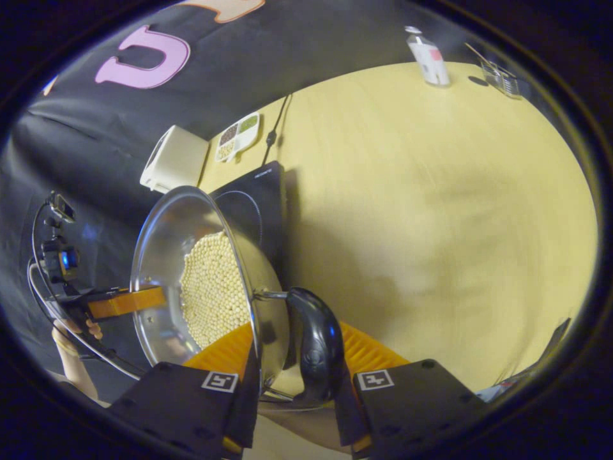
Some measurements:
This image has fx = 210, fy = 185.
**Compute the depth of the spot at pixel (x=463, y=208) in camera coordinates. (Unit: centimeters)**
~13.8 centimeters.

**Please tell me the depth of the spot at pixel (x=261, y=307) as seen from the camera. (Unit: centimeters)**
~9.9 centimeters.

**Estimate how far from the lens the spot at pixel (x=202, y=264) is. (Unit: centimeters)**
~23.3 centimeters.

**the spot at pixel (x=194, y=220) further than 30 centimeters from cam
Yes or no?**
No.

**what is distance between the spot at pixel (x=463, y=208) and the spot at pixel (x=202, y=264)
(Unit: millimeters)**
~294 millimeters.

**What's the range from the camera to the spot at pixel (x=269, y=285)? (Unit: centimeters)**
~12.2 centimeters.

